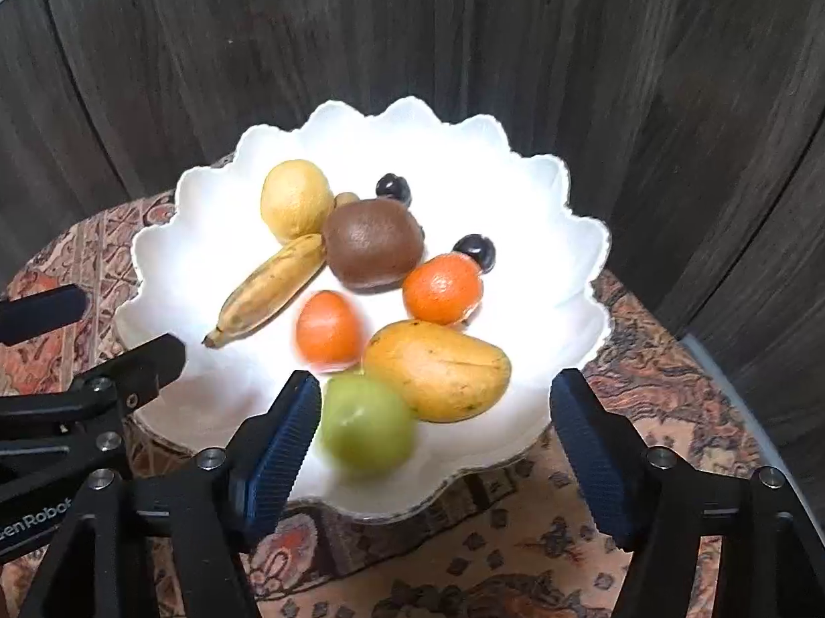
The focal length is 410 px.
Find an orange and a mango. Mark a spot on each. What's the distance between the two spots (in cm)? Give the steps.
Orange: pixel (329, 329), depth ≈ 20.8 cm
Mango: pixel (440, 370), depth ≈ 19.4 cm
Difference across the image ≈ 6.0 cm
Depth difference = 20.8 - 19.4 = 1.4 cm
Distance = sqrt(difference across the image^2 + depth difference^2) = sqrt(6.0^2 + 1.4^2) = 6.2 cm
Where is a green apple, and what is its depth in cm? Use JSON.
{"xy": [367, 425], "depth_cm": 16.6}
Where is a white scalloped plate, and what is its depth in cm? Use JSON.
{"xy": [414, 109], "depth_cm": 29.8}
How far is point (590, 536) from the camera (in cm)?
16.8
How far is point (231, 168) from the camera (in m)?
0.28
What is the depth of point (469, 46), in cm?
45.5
